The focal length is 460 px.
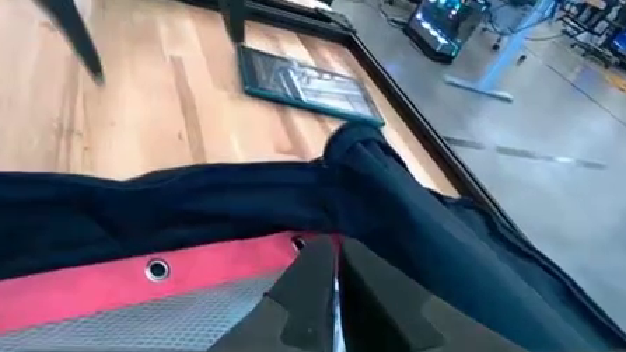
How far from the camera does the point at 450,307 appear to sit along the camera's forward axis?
0.072 meters

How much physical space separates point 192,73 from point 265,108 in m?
0.088

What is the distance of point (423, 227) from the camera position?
1.049 ft

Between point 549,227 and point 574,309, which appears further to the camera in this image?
point 549,227

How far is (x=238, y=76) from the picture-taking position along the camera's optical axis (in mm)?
535

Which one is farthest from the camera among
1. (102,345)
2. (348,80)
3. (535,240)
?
(535,240)

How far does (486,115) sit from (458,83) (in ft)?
1.119

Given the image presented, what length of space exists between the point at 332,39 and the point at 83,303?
61.6 centimetres

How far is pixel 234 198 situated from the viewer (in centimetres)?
30.6

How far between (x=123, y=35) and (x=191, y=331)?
1.240 feet

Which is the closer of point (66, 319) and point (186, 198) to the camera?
point (66, 319)

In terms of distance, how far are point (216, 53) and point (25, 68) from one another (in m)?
0.218

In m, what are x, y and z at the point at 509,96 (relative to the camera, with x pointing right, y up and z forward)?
(1.451, 0.592, 3.452)

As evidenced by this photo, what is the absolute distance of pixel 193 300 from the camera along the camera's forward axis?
25.8 centimetres

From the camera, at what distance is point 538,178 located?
8.387 feet

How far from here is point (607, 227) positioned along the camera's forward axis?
2434 mm

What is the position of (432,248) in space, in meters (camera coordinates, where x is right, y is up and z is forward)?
(0.081, -0.050, 0.317)

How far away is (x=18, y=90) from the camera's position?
1.190 ft

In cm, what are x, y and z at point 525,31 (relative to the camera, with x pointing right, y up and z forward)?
(142.9, 97.0, 313.2)

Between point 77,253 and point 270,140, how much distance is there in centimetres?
24.2

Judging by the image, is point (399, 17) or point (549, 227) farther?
point (399, 17)

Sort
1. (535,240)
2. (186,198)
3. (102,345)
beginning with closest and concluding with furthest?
(102,345) < (186,198) < (535,240)

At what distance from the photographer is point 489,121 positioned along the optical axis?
9.487ft
